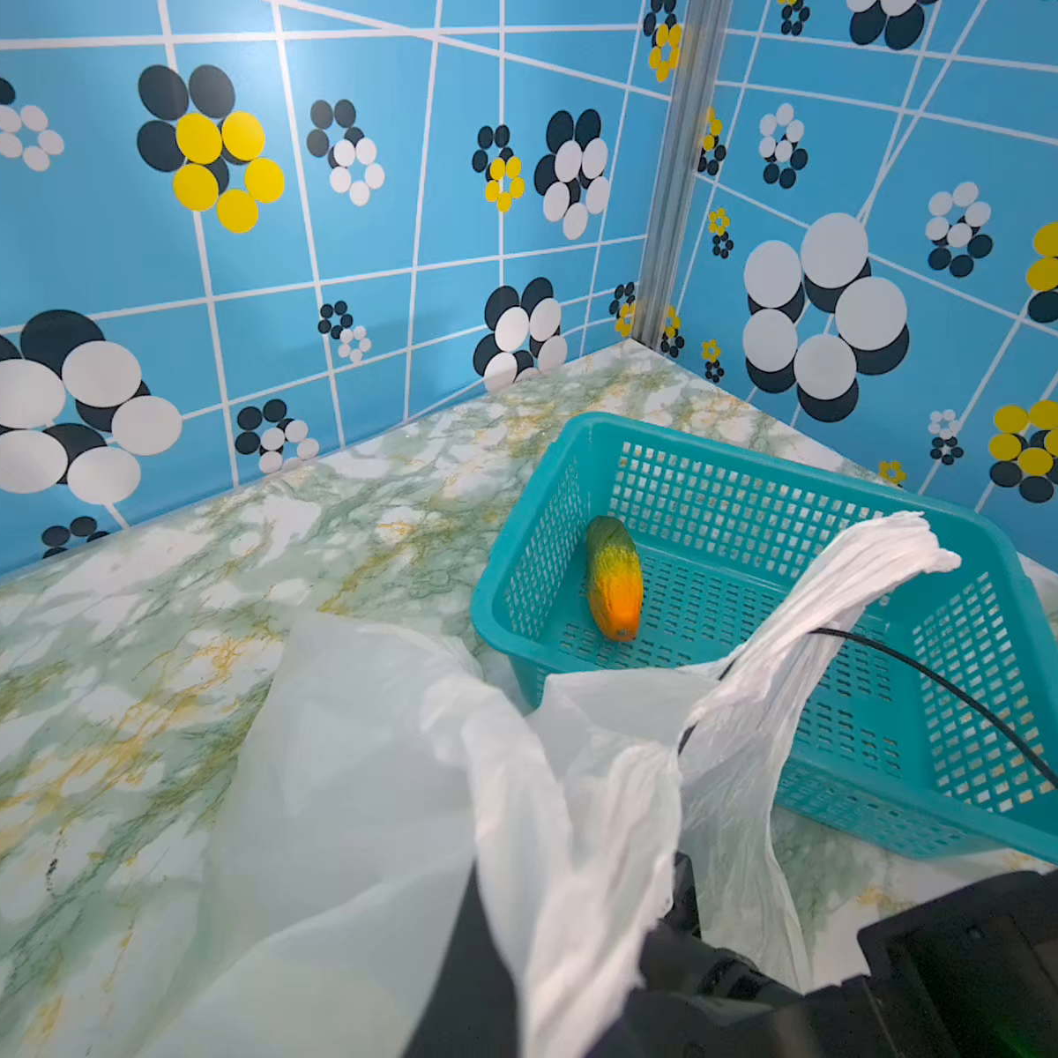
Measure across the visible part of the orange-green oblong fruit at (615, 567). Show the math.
True span ≈ 10.3 cm
Edge pixels: (615, 518), (615, 640)
Span in pixels = 640 - 518 = 122 px
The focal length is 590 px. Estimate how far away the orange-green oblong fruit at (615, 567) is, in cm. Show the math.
Depth = focal length · true span / span in pixels = 590 · 10.3 / 122 = 49.8 cm
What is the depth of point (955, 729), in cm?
40.8
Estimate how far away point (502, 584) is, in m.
0.39
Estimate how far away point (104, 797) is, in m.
0.37
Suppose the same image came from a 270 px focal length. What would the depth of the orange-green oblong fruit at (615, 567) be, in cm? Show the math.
Depth = focal length · true span / span in pixels = 270 · 10.3 / 122 = 22.8 cm
